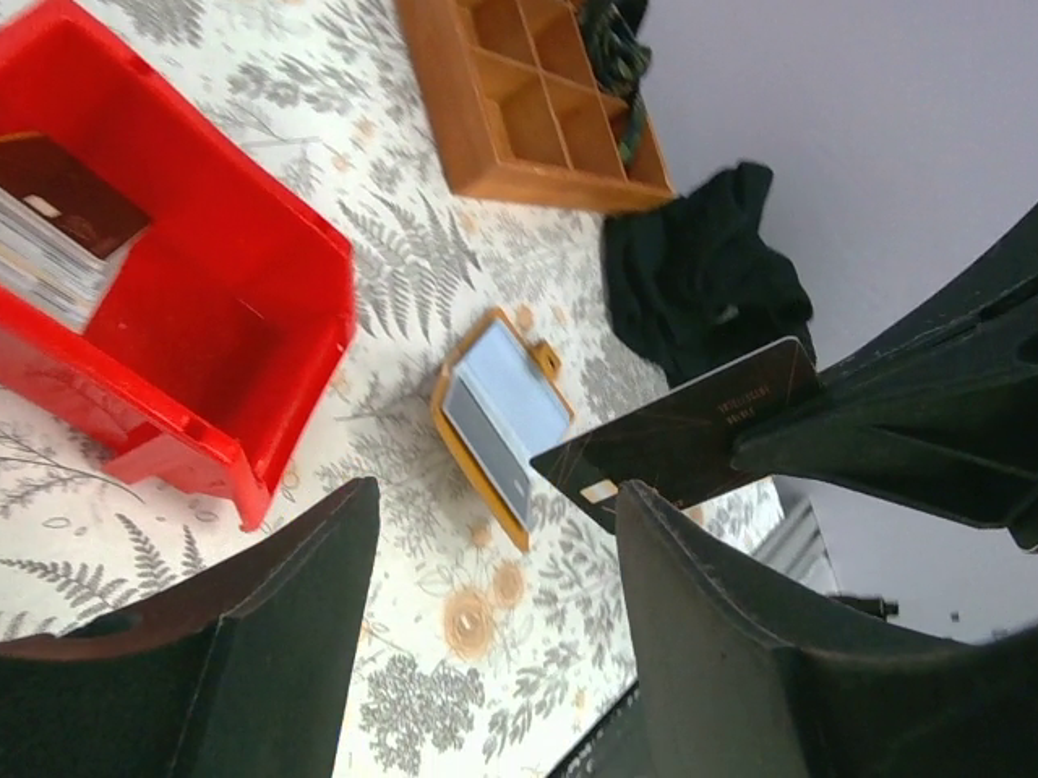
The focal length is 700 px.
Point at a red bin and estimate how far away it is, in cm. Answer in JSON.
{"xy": [197, 368], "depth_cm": 32.8}
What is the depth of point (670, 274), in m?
0.648
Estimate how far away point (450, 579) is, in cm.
40.8
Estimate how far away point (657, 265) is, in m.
0.649
